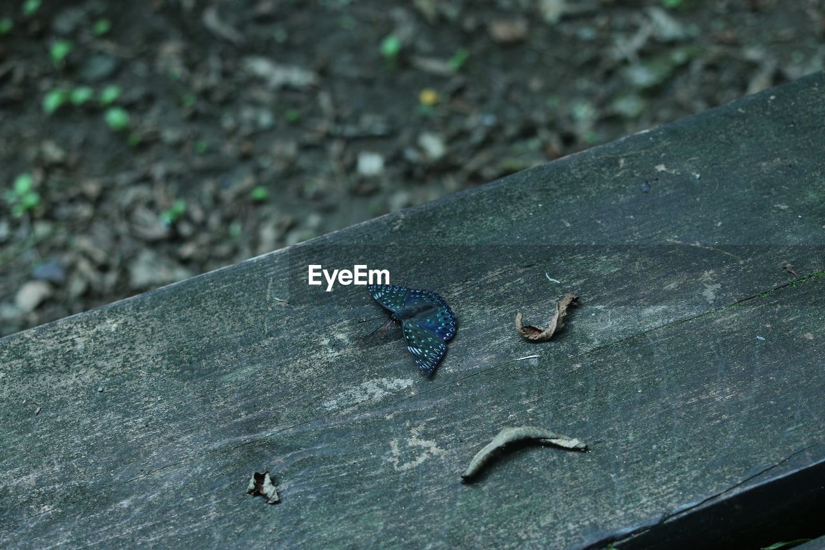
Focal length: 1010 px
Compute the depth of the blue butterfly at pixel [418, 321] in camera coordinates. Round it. roughly 50 centimeters
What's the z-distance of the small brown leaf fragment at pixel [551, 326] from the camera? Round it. roughly 51 centimeters
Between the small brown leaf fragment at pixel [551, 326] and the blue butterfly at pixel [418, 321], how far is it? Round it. roughly 7 centimeters
